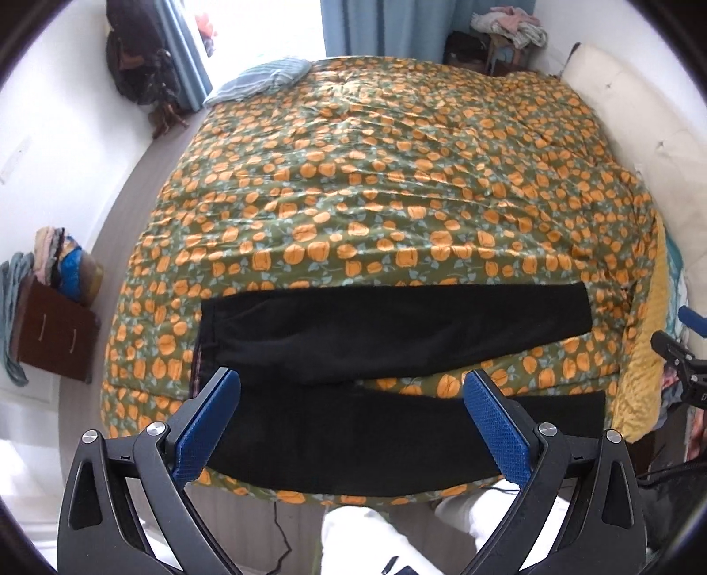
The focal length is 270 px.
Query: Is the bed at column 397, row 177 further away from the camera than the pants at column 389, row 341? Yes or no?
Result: Yes
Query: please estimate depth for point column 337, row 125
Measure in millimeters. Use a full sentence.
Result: The depth of point column 337, row 125 is 784 mm.
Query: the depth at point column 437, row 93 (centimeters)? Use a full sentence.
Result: The distance from the camera to point column 437, row 93 is 89.1 cm.
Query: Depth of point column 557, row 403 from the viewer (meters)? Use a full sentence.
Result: Point column 557, row 403 sits 0.420 m from the camera.
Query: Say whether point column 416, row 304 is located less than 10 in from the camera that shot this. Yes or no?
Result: No
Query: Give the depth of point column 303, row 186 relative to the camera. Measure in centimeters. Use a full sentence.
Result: Point column 303, row 186 has a depth from the camera of 67.8 cm.
